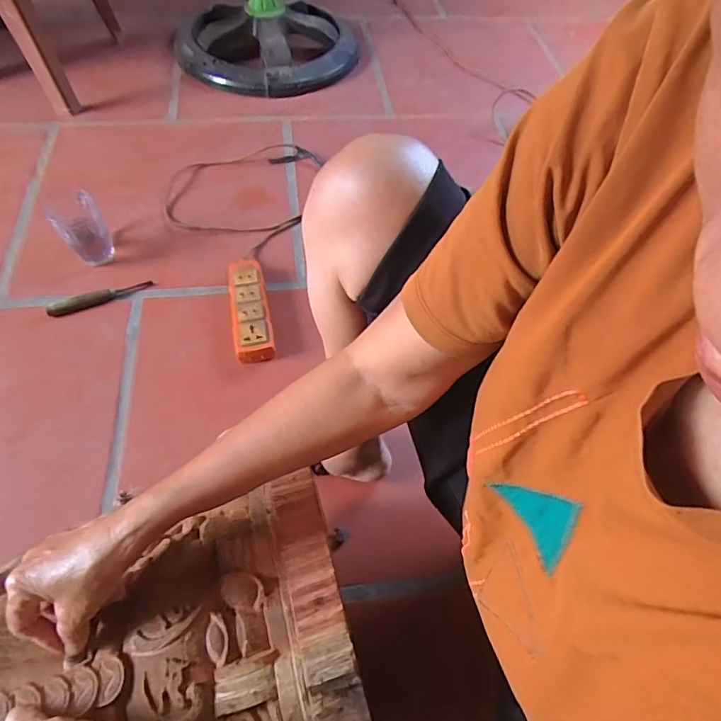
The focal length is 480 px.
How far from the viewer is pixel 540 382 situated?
0.26 metres

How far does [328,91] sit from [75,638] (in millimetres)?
1228

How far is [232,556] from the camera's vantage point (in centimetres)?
43.6

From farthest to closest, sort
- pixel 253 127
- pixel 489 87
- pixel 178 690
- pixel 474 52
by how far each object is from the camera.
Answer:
pixel 474 52, pixel 489 87, pixel 253 127, pixel 178 690

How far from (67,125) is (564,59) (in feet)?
4.38

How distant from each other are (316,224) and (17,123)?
3.796 feet

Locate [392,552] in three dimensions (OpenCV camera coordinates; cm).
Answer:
(4.2, 25.5, 63.7)

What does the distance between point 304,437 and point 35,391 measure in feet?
1.89

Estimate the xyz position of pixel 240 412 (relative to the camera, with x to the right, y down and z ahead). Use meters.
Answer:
(-0.183, 0.079, 0.732)

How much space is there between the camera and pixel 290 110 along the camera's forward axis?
114.2 cm

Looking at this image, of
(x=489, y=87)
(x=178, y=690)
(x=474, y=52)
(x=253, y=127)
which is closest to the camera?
(x=178, y=690)

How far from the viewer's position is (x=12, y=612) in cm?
35.6

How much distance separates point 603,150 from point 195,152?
40.91 inches

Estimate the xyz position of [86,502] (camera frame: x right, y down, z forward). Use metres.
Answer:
(-0.392, 0.203, 0.685)

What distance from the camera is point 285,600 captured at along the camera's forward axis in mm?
412

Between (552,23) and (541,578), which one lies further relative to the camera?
(552,23)

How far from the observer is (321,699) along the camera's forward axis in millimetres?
376

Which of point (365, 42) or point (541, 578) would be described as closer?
point (541, 578)

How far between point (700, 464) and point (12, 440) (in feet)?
2.65

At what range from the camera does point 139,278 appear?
2.838 feet

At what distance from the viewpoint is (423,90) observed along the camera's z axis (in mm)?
1221

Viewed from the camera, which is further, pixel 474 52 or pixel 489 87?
pixel 474 52

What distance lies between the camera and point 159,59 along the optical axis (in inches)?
50.83
